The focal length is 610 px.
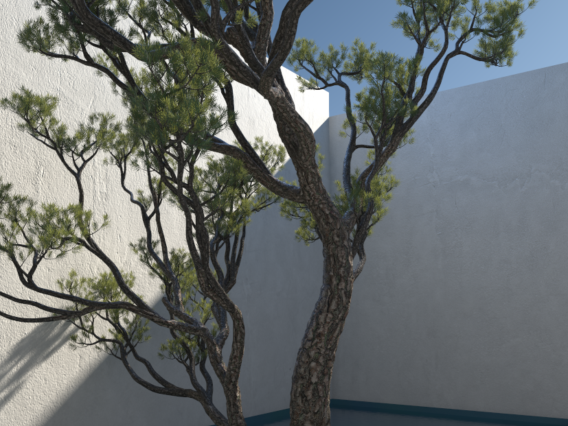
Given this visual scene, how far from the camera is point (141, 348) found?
3.84m

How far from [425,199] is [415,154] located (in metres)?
0.43

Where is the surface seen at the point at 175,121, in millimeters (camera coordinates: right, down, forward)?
(-355, -296, 2022)

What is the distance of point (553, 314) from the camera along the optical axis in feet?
15.3

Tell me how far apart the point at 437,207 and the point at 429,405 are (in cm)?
172

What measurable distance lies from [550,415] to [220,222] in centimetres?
310

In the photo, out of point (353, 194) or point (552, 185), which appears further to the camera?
point (552, 185)

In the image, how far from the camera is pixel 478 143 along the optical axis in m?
5.22

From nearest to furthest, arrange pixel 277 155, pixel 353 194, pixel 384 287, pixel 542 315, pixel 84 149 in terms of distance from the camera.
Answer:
1. pixel 353 194
2. pixel 84 149
3. pixel 277 155
4. pixel 542 315
5. pixel 384 287

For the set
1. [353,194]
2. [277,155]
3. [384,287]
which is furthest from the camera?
[384,287]

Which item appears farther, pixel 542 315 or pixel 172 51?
pixel 542 315

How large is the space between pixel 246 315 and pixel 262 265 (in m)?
0.46

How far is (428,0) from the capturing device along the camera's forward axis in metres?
2.88

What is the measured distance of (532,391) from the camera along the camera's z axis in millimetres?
4663

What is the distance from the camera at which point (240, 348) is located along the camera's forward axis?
8.55ft

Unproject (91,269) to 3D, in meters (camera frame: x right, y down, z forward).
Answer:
(-1.15, 0.34, 3.61)

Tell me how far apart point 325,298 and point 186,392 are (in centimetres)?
106

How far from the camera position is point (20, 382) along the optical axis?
3.15 metres

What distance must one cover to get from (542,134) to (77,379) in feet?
12.8

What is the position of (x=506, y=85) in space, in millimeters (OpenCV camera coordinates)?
(1831, -1043, 5152)

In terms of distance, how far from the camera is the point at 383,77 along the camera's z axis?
2.66 m

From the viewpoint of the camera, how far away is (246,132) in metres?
5.00

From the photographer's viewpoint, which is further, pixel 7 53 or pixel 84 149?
pixel 7 53
